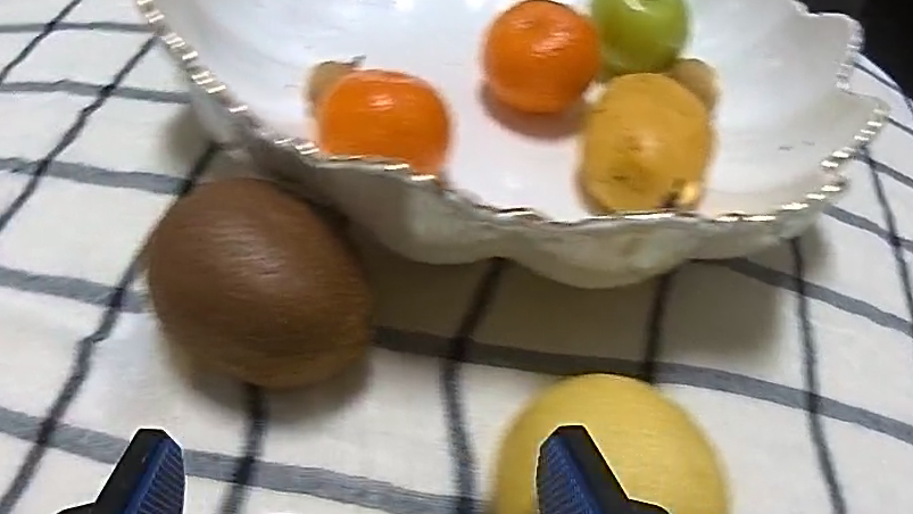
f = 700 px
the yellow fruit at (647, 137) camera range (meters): 0.217
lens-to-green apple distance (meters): 0.263
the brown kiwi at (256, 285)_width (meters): 0.062
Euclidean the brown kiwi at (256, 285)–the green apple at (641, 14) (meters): 0.201
